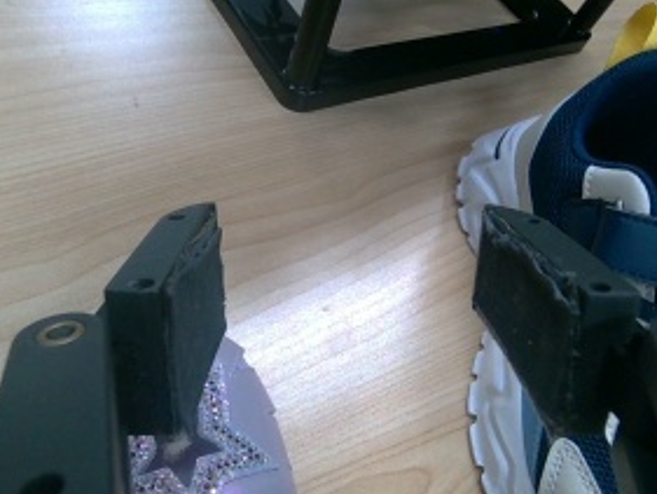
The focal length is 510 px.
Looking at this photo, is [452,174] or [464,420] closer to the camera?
[464,420]

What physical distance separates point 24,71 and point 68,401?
24.0 cm

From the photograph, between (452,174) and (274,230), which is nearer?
(274,230)

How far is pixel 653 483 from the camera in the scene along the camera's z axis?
0.220 feet

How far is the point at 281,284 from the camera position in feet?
0.720

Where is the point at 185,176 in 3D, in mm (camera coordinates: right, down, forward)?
(-67, -33, 235)

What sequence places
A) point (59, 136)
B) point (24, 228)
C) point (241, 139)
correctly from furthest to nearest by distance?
1. point (241, 139)
2. point (59, 136)
3. point (24, 228)

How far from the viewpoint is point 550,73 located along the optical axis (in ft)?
1.203

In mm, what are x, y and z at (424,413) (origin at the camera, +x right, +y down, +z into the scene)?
(39, 67, 206)

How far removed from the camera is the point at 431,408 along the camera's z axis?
208mm

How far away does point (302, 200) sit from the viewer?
0.809 ft

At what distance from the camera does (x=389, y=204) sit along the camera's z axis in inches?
10.22

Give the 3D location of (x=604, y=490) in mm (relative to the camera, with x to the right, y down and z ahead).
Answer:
(87, 77, 160)

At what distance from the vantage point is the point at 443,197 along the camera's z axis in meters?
0.272

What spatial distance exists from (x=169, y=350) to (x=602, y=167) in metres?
0.168

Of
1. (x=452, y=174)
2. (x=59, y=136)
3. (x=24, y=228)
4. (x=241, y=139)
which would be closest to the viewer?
(x=24, y=228)

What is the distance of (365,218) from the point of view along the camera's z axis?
0.250 meters

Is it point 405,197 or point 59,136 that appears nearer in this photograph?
point 59,136

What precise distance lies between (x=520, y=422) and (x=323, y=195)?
0.436 ft

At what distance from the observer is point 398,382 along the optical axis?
0.210 m

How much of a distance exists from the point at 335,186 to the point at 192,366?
18.0 cm

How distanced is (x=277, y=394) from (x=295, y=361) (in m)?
0.015

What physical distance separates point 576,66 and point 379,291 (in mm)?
270
